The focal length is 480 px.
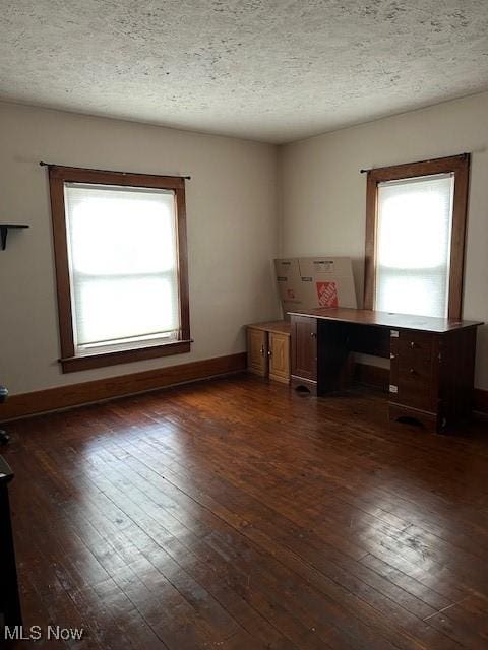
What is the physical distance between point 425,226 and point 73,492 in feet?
11.8

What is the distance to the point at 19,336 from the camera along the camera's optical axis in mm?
4168

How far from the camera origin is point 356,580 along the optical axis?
6.84 ft

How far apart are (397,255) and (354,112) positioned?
4.57ft

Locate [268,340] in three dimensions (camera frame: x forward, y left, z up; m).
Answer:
(5.43, -0.28, -0.18)

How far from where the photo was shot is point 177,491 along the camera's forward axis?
9.53ft

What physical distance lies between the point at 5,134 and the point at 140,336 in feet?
7.02

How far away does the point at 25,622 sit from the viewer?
189 cm

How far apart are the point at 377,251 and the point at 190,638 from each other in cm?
392

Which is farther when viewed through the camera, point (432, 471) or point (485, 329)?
point (485, 329)

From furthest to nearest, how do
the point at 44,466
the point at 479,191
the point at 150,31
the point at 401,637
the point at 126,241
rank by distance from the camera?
the point at 126,241
the point at 479,191
the point at 44,466
the point at 150,31
the point at 401,637

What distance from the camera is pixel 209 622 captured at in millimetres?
1865

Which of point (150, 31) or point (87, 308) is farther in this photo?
point (87, 308)

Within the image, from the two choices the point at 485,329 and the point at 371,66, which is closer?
the point at 371,66

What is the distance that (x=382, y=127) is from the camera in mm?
4680

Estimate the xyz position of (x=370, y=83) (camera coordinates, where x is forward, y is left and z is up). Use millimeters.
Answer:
(3674, -965, 1840)

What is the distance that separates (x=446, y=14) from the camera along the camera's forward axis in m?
2.58

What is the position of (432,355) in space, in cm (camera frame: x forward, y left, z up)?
(368, -144, -24)

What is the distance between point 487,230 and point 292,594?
326cm

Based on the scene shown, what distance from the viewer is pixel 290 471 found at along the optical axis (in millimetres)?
3131

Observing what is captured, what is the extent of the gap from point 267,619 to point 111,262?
3.52 metres

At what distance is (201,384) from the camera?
5.26 metres

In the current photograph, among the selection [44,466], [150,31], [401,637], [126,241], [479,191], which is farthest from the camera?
[126,241]
